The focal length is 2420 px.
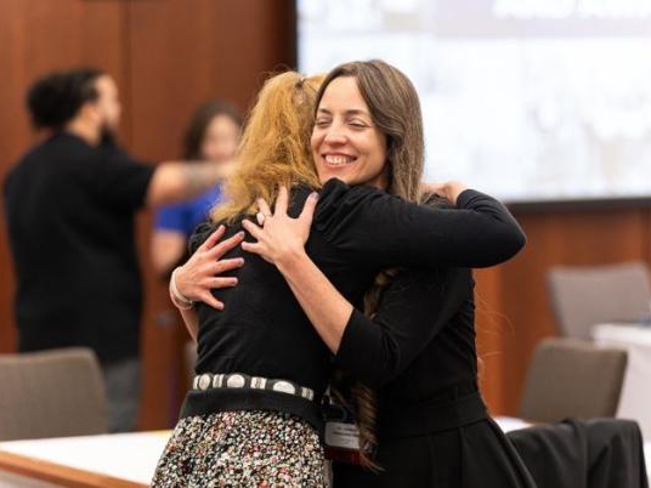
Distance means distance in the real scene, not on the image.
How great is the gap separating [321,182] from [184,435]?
549mm

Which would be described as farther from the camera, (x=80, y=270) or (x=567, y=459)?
(x=80, y=270)

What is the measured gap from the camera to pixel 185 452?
4.20m

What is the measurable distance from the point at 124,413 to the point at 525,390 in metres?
1.96

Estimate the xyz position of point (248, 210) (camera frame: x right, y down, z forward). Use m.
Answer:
(-0.14, -0.06, 4.40)

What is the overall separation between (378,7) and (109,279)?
3263mm

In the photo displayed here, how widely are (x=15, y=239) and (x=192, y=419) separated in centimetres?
456

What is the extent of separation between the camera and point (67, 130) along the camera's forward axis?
28.6 ft

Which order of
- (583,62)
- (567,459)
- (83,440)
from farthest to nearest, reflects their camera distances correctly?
(583,62) → (83,440) → (567,459)

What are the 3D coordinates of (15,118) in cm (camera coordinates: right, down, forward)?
(-132, -54, 1033)

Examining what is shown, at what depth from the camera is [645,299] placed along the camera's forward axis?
11.1 meters

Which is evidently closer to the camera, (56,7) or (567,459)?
(567,459)

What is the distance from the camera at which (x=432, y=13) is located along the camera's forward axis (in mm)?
11742

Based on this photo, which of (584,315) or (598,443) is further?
(584,315)

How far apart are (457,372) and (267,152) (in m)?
0.53

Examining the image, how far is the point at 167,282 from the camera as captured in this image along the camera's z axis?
9.71m

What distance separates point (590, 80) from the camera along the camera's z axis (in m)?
12.6

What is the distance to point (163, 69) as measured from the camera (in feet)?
36.3

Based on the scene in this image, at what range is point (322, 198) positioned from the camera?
4.25 meters

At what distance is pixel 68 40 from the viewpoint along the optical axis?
10622mm

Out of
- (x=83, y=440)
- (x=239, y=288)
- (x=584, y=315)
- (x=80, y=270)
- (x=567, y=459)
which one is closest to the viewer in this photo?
(x=239, y=288)

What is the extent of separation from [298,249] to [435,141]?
764 cm

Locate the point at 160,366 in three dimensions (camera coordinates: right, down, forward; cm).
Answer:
(-75, 56, 1102)
